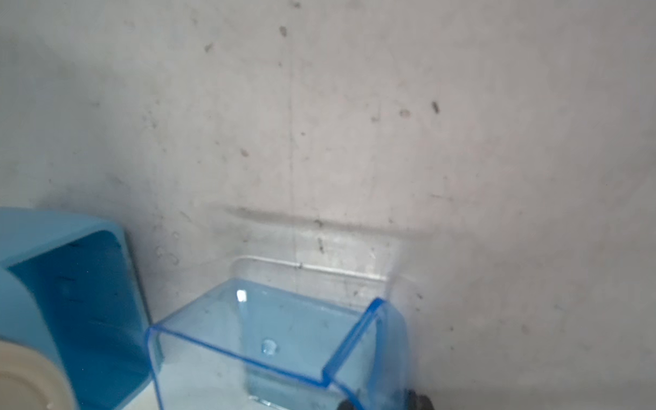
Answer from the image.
In terms of distance from the camera, by what margin does the point at 309,265 exceed the point at 641,226? Close to 3.6cm.
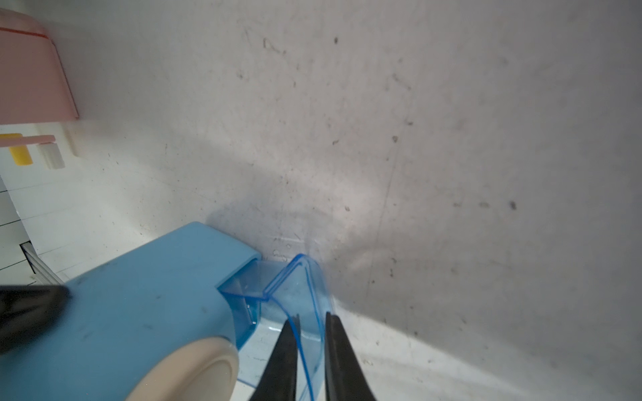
In terms of distance from the camera, by what margin does the tray at 315,294 exceed the point at 572,103? Close to 5.7cm.
